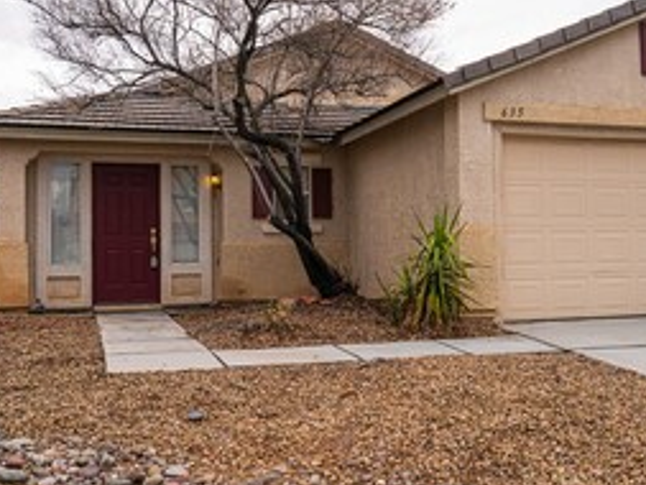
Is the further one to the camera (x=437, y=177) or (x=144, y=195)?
(x=144, y=195)

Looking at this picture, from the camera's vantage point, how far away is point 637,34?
10.2 m

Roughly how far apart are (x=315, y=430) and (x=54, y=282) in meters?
8.98

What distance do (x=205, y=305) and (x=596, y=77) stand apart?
702cm

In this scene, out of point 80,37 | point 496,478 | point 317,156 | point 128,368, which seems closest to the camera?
point 496,478

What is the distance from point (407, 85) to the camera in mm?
14675

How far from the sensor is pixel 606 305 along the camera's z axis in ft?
33.4

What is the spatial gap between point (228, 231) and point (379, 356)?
20.3 ft

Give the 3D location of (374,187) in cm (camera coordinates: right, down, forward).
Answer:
(81, -85, 1272)

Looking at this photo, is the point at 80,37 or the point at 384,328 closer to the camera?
the point at 384,328

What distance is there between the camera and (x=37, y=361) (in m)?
8.16

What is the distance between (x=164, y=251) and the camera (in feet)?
44.6

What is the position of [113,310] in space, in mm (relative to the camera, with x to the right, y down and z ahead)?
(-3183, 1036, 13166)

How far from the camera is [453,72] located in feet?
30.8

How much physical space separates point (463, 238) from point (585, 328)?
1.77m

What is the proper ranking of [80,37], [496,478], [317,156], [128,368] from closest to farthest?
1. [496,478]
2. [128,368]
3. [80,37]
4. [317,156]

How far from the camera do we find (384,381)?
655 cm

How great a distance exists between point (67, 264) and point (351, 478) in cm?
997

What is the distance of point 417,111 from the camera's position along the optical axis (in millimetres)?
10627

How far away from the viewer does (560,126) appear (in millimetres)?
9915

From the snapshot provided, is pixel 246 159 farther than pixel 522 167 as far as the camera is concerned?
Yes

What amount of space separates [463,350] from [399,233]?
3692mm

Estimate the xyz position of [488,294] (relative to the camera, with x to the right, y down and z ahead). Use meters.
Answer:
(1.95, 0.61, 9.49)
